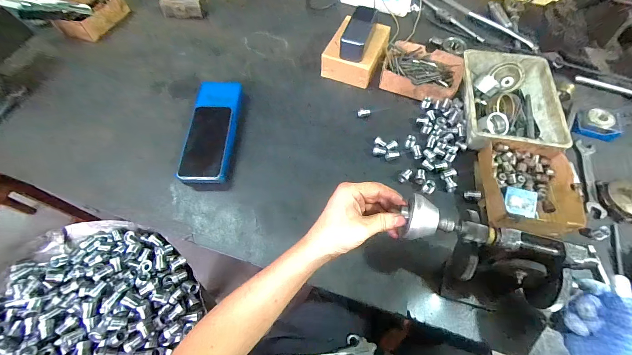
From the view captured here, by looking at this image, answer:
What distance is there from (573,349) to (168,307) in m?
0.564

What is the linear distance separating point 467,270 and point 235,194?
0.388 metres

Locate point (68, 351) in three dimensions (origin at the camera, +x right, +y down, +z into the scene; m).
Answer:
(-0.345, 0.243, 0.385)

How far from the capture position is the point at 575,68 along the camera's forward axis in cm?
68.6

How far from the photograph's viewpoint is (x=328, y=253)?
304mm

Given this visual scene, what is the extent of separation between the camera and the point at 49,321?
396 millimetres

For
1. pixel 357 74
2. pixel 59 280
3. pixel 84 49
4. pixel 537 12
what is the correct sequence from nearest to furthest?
1. pixel 59 280
2. pixel 357 74
3. pixel 84 49
4. pixel 537 12

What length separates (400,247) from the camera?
0.457 metres

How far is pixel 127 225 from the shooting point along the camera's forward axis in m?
0.520

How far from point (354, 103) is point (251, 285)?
0.467 meters

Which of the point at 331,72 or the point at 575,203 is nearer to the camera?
the point at 575,203

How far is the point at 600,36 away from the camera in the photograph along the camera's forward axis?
0.681 metres

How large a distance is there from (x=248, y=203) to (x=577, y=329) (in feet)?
1.642

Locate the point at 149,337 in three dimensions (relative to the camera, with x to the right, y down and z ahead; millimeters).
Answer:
(-247, 236, 408)

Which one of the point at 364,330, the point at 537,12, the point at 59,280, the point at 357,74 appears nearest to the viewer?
the point at 59,280

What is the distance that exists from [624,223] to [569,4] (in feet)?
2.129

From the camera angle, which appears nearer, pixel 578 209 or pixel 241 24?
pixel 578 209

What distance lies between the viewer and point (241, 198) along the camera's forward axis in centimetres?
51.0

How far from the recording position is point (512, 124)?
0.577 meters

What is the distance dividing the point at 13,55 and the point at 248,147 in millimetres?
626

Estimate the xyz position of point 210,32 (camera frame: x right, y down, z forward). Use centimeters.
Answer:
(-29.5, -40.7, 77.2)

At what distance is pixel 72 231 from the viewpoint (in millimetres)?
503

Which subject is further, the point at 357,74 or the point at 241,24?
the point at 241,24
